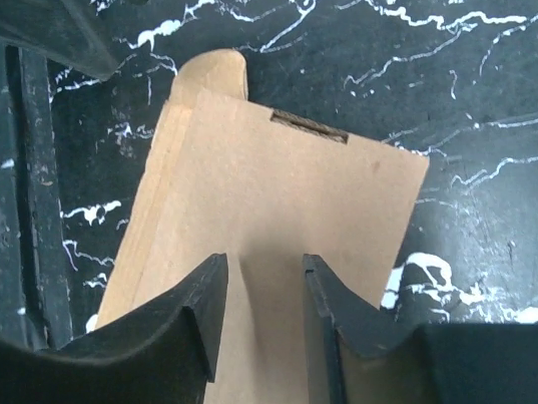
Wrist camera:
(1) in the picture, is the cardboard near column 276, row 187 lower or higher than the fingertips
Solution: In the picture, the cardboard near column 276, row 187 appears higher than the fingertips.
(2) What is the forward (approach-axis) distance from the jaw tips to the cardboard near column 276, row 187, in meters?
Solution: The approach depth from the fingertips to the cardboard near column 276, row 187 is about 0.028 m.
